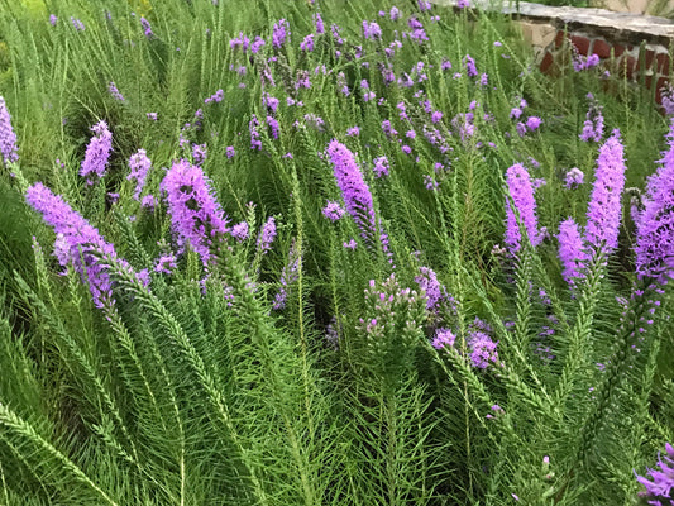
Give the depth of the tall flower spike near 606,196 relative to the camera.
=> 92.6 cm.
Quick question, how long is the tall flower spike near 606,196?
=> 12.5 cm.
